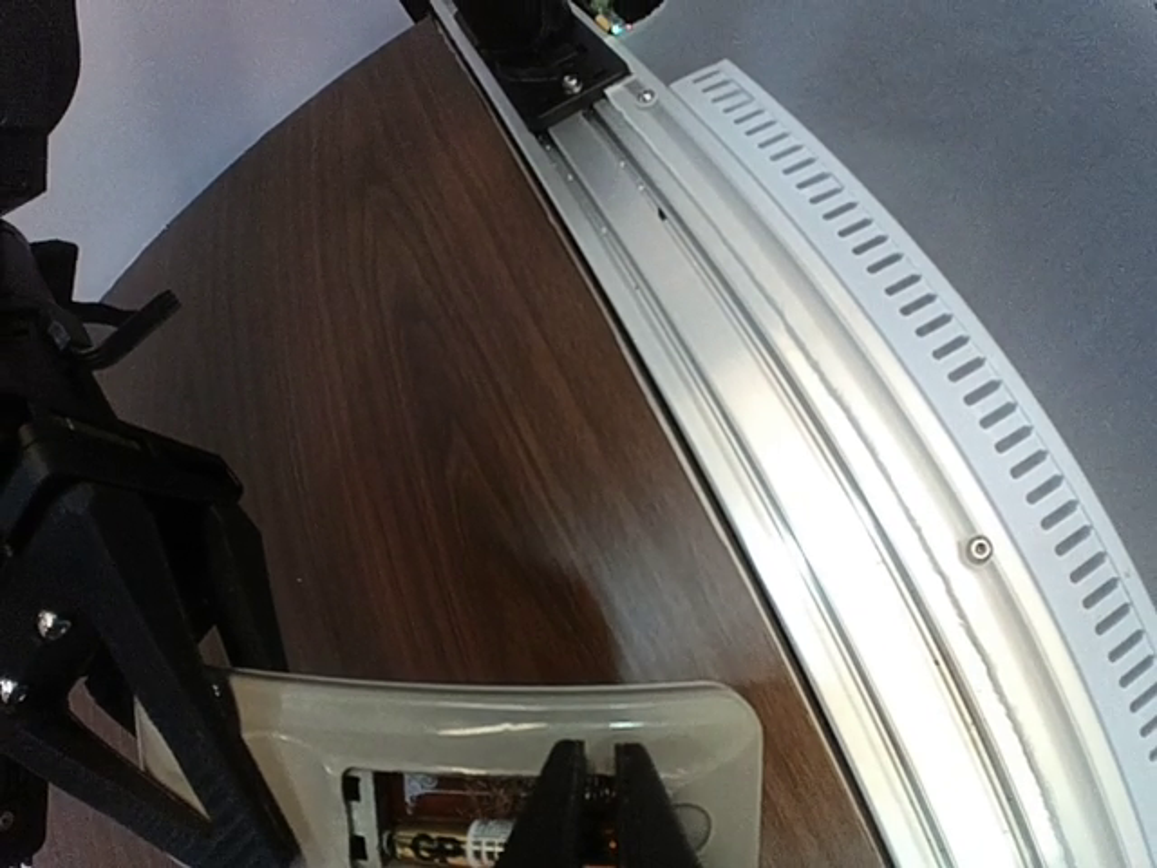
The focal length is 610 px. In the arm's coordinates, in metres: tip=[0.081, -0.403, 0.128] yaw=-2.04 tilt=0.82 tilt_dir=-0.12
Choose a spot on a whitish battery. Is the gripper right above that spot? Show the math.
Whitish battery: pixel (443, 841)
Spot straight below the gripper: (607, 764)
Offset right in the picture ≈ -0.029 m
Offset up in the picture ≈ -0.018 m
Picture right, in the arm's axes = (cos(yaw), sin(yaw)) = (cos(-2.04), sin(-2.04)) = (-0.452, -0.892)
Picture up, in the arm's axes = (-sin(yaw), cos(yaw)) = (0.892, -0.452)
Move = offset right · picture right + offset up · picture up = -0.029 · (-0.452, -0.892) + (-0.018) · (0.892, -0.452) = (-0.003, 0.034) m
New position = tip + move = (0.081, -0.403) + (-0.003, 0.034) = (0.078, -0.369) m
Length of the move = √((-0.003)² + 0.034²) = 0.034 m
Lined up (within 0.02 m)? 0.034 ≥ 0.02, so no
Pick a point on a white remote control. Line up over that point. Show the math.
White remote control: pixel (470, 715)
Spot straight below the gripper: (607, 764)
Offset right in the picture ≈ -0.023 m
Offset up in the picture ≈ 0.007 m
Picture right, in the arm's axes = (cos(yaw), sin(yaw)) = (cos(-2.04), sin(-2.04)) = (-0.452, -0.892)
Picture up, in the arm's axes = (-sin(yaw), cos(yaw)) = (0.892, -0.452)
Move = offset right · picture right + offset up · picture up = -0.023 · (-0.452, -0.892) + 0.007 · (0.892, -0.452) = (0.017, 0.017) m
New position = tip + move = (0.081, -0.403) + (0.017, 0.017) = (0.098, -0.386) m
Length of the move = √(0.017² + 0.017²) = 0.024 m
Already lined up (within 0.02 m)? 0.024 ≥ 0.02, so no
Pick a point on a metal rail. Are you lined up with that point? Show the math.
Metal rail: pixel (850, 452)
Spot straight below the gripper: (607, 764)
Offset right in the picture ≈ 0.054 m
Offset up in the picture ≈ 0.089 m
Picture right, in the arm's axes = (cos(yaw), sin(yaw)) = (cos(-2.04), sin(-2.04)) = (-0.452, -0.892)
Picture up, in the arm's axes = (-sin(yaw), cos(yaw)) = (0.892, -0.452)
Move = offset right · picture right + offset up · picture up = 0.054 · (-0.452, -0.892) + 0.089 · (0.892, -0.452) = (0.055, -0.088) m
New position = tip + move = (0.081, -0.403) + (0.055, -0.088) = (0.136, -0.491) m
Length of the move = √(0.055² + (-0.088)²) = 0.104 m
Lined up (within 0.02 m)? 0.104 ≥ 0.02, so no
